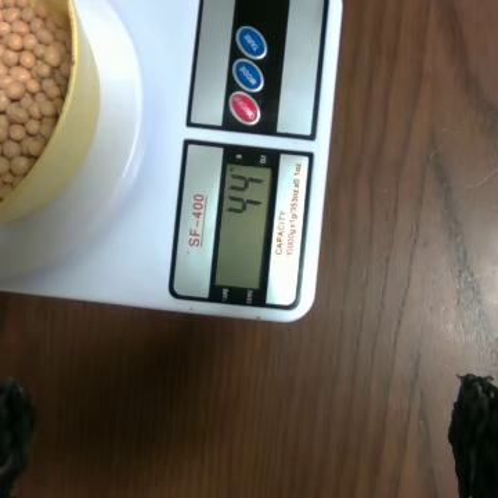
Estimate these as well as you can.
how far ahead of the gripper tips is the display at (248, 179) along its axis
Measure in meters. 0.119 meters from the fingertips.
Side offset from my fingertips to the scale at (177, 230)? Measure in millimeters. About 29 millimeters to the left, I think.
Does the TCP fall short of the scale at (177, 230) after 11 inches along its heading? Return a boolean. False
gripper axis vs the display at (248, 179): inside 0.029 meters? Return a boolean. True
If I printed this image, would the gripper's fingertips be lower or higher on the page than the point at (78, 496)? In the image, the gripper's fingertips appear higher than the point at (78, 496).
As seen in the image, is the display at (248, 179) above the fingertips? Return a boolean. True.
